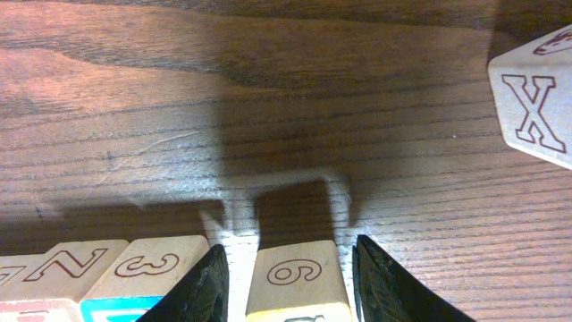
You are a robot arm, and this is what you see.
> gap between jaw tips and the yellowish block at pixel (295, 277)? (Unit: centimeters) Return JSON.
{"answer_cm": 0.7}
